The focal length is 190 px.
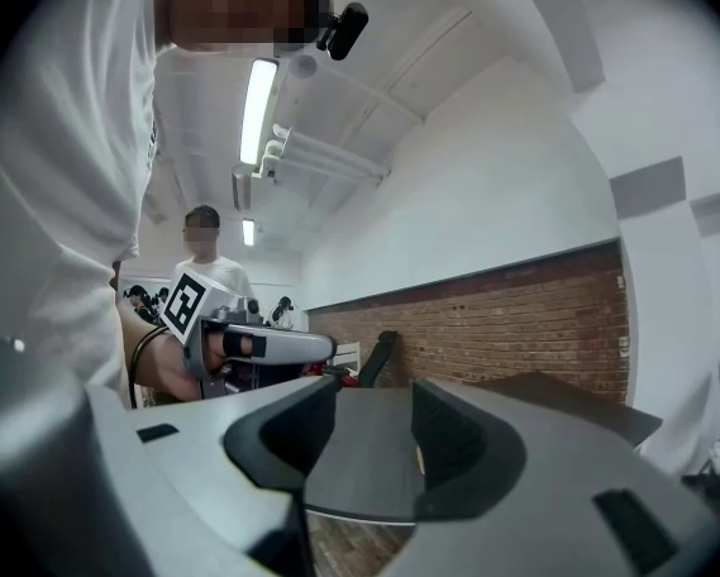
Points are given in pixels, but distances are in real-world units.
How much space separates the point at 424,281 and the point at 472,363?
2.435 feet

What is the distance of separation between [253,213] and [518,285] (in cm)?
414.8

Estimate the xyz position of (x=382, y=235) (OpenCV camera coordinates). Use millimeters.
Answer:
(248, -580, 2043)

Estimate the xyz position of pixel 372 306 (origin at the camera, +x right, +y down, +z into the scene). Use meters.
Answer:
(0.159, 0.233, 2.394)

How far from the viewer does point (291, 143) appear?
1.536 metres

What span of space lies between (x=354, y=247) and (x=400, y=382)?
1810 millimetres

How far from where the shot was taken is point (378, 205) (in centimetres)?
212.0

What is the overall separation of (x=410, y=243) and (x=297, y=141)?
146.9 cm

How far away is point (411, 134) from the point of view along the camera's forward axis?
163.4 centimetres

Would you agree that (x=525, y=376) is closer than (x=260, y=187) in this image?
Yes

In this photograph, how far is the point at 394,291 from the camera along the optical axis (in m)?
1.891

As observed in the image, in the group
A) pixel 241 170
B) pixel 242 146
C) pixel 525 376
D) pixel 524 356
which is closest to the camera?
pixel 525 376

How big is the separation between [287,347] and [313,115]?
2450mm

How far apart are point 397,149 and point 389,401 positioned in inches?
92.56

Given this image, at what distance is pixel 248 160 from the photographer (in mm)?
1694

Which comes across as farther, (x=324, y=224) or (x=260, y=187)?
(x=324, y=224)

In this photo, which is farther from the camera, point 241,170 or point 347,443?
point 241,170

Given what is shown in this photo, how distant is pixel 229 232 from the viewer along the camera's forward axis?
4.321 metres

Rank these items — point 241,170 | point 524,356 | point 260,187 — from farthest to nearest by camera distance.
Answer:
1. point 260,187
2. point 241,170
3. point 524,356

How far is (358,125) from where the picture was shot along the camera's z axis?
165.0cm

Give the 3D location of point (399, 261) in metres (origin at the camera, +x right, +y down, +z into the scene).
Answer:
(0.375, -0.262, 1.787)

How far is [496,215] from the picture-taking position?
97.5 cm

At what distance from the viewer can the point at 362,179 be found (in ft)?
6.742
